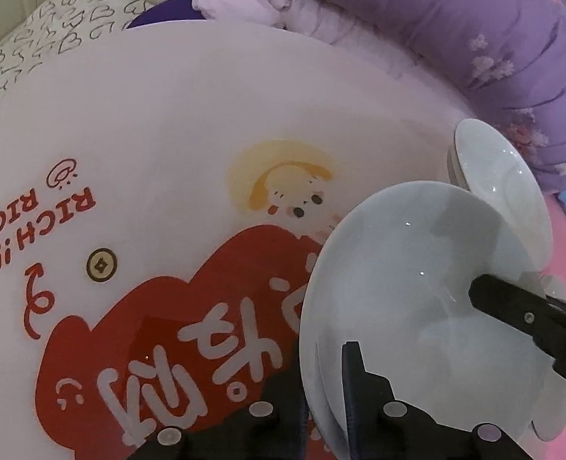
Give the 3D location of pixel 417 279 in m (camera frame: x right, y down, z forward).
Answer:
(0.070, 0.025, 0.154)

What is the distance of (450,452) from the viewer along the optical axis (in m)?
0.053

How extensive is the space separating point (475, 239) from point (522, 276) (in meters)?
0.040

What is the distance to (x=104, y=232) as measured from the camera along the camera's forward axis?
16.5 cm

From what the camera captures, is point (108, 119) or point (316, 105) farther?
point (316, 105)

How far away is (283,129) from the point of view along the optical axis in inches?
9.24

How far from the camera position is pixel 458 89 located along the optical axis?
51.0 centimetres

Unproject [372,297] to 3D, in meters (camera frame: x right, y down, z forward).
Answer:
(0.043, 0.033, 0.149)

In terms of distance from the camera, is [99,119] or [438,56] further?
[438,56]

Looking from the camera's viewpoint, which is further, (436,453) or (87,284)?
(87,284)

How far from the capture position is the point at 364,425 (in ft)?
0.223

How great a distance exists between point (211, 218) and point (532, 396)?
21.8 centimetres

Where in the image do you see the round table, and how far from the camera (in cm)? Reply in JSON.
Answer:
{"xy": [152, 136], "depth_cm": 19.9}

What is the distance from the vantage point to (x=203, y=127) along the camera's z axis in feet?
0.700

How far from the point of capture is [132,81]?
0.690 feet

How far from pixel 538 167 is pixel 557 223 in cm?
44.0

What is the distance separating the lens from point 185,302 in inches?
6.50

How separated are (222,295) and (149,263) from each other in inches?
1.80
